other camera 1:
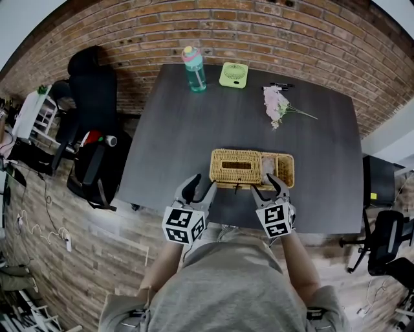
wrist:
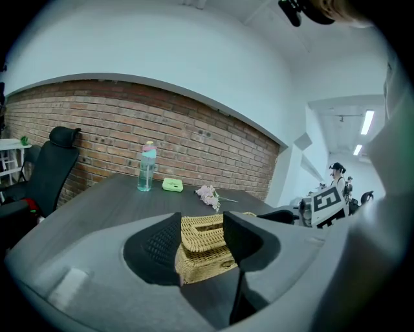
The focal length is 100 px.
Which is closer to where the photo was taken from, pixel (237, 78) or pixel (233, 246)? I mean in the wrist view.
pixel (233, 246)

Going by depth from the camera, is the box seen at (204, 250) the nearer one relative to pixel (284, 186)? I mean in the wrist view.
yes

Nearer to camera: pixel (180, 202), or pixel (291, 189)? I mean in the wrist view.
pixel (180, 202)

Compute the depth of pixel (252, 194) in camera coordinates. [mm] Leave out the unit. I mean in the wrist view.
1114

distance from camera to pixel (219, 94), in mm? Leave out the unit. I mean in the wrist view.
630

